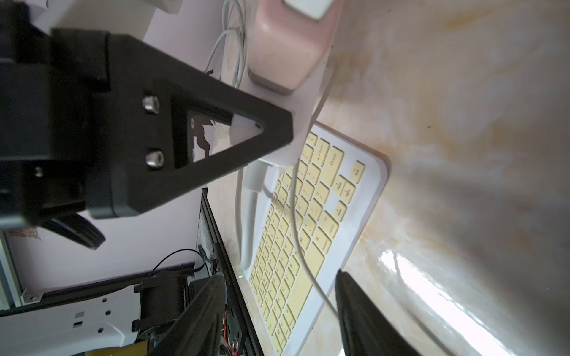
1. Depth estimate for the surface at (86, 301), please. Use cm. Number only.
28.4
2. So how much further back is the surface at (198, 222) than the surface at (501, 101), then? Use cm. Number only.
60.0
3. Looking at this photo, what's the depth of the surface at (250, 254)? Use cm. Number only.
30.7
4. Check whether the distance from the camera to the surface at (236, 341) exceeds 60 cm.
no
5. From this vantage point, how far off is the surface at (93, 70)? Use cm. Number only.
6.7
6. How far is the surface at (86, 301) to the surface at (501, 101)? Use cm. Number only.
46.7
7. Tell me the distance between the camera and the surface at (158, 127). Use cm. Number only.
8.0
